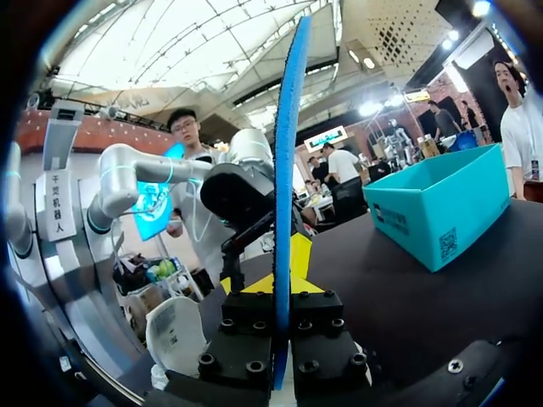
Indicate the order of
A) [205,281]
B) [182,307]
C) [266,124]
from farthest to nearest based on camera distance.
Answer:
[266,124]
[205,281]
[182,307]

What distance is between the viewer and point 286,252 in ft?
0.235

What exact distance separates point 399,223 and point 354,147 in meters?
7.153

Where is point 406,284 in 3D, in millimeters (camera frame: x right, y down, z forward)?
(204, 125, 224)

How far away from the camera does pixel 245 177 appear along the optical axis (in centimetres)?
21.5

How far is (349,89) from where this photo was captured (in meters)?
5.380

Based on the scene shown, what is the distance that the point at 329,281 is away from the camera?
0.370 m

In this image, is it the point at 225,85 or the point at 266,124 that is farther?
the point at 266,124

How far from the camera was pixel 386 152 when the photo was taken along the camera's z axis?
4046mm

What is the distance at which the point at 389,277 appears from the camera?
0.268 meters

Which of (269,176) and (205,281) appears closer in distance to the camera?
(269,176)

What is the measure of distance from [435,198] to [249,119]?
723.1 centimetres

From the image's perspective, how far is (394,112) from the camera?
487.8 centimetres

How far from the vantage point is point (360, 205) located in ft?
5.547

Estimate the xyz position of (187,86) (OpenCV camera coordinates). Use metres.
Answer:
(-2.741, -3.498, 3.700)

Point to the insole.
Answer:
(288, 170)

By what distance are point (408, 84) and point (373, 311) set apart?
716.8cm

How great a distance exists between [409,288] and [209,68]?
5818 millimetres
